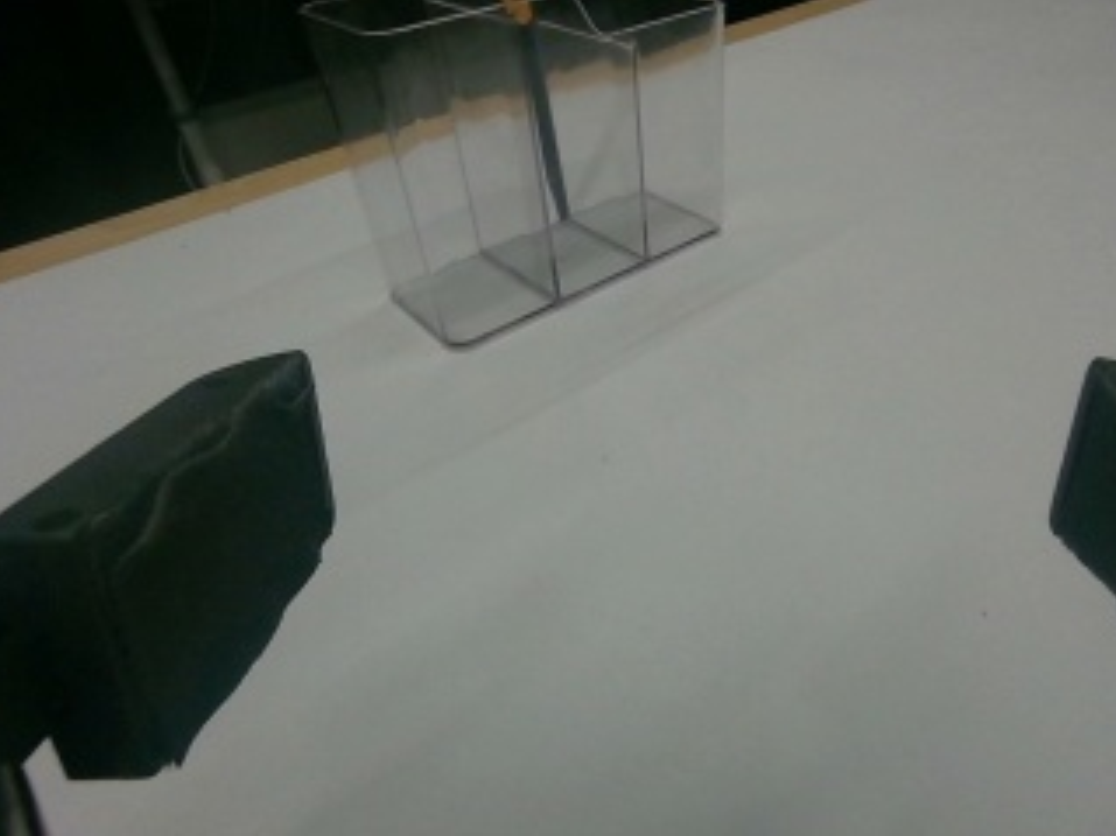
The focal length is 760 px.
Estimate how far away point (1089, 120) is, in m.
0.39
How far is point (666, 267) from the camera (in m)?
0.30
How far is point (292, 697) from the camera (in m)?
0.16
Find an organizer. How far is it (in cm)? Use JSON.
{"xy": [530, 110], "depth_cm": 23.0}
